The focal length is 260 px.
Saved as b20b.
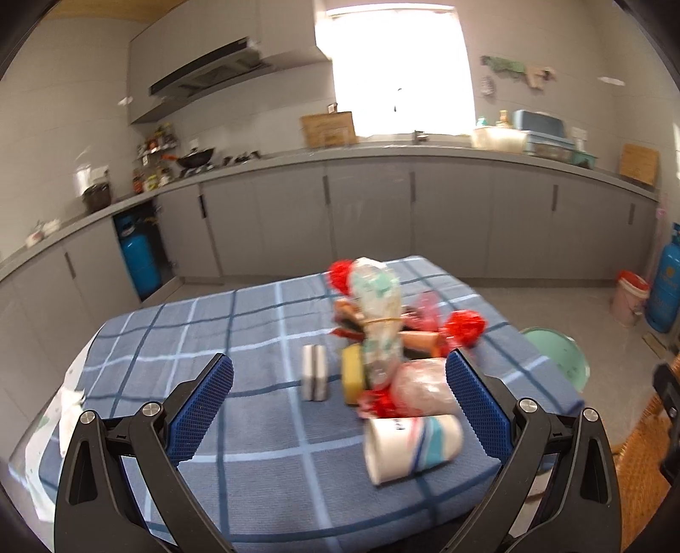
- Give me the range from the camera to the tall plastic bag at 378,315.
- 30.7 centimeters
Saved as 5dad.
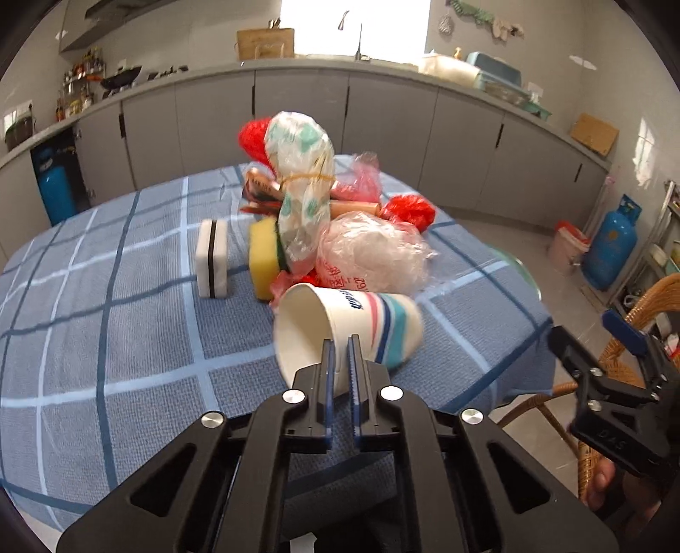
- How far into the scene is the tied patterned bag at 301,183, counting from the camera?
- 21.0 centimeters
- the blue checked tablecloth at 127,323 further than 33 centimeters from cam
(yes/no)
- no
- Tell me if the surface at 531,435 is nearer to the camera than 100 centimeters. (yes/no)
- yes
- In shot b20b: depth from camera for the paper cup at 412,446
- 19.8 centimeters
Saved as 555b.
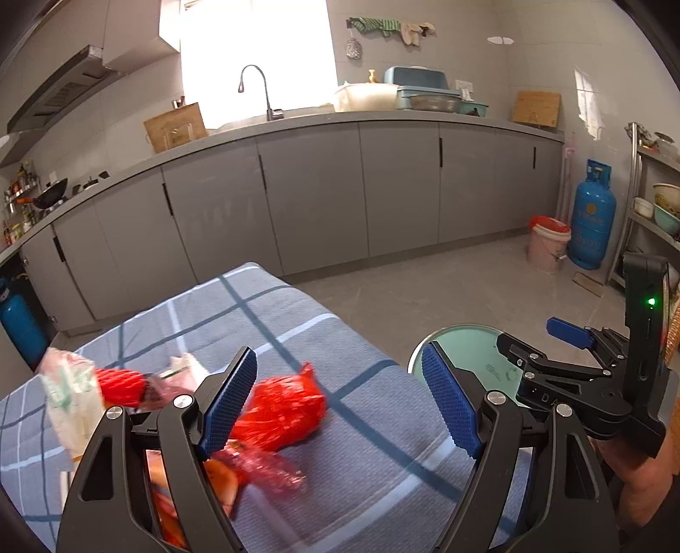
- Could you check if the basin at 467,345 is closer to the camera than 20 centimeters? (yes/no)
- no
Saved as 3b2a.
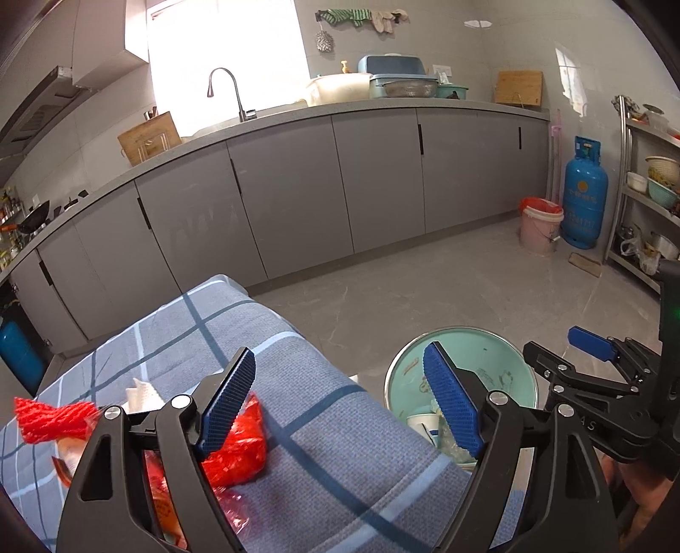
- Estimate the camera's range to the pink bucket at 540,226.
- 102.4 centimeters
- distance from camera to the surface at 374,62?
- 108.6 centimeters
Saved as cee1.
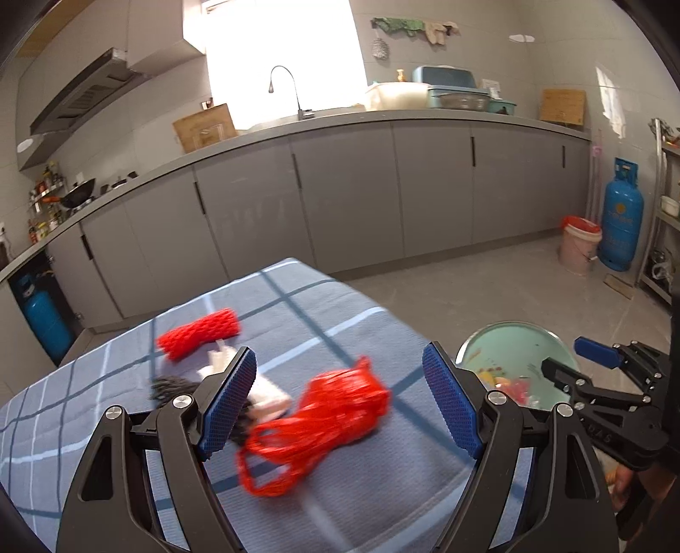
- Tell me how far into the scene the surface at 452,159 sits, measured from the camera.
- 103.7 centimeters
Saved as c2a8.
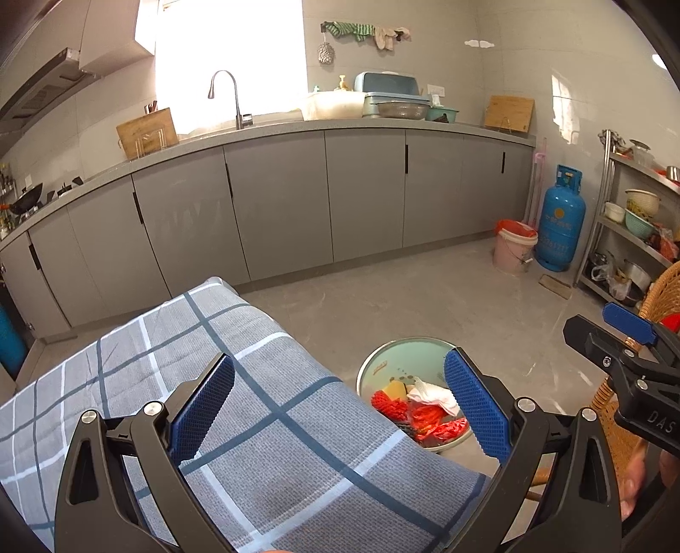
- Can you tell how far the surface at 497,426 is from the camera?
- 6.0 centimeters
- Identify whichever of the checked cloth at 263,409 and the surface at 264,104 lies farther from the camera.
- the surface at 264,104
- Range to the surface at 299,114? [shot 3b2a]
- 86.2 centimeters
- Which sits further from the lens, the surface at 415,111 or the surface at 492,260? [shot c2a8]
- the surface at 492,260
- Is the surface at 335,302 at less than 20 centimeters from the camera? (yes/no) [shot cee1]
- no
